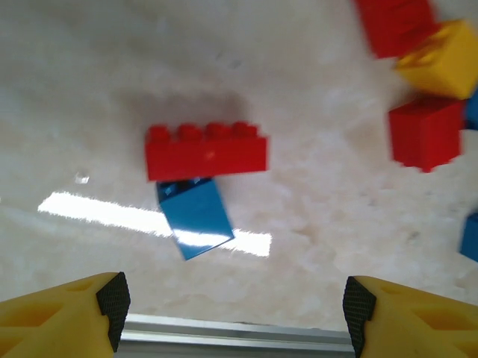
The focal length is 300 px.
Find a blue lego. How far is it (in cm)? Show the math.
Position in the image: (191, 205)
Opposite edges: (169, 222), (221, 202)
Apparent size = √((221 - 169)² + (222 - 202)²) = 56 px
Physical size ≈ 2.9 cm
Distance = focal length × physical size / apparent size = 300 × 2.9 / 56 = 15.5 cm
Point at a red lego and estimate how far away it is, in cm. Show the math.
Position in the image: (219, 149)
Opposite edges: (146, 154), (267, 148)
Apparent size = √((267 - 146)² + (154 - 148)²) = 121 px
Physical size ≈ 6.2 cm
Distance = focal length × physical size / apparent size = 300 × 6.2 / 121 = 15.4 cm
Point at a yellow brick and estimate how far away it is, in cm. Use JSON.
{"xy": [442, 67], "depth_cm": 17.3}
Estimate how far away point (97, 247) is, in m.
0.18
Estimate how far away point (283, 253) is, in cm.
22.1
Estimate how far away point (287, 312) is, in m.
0.24
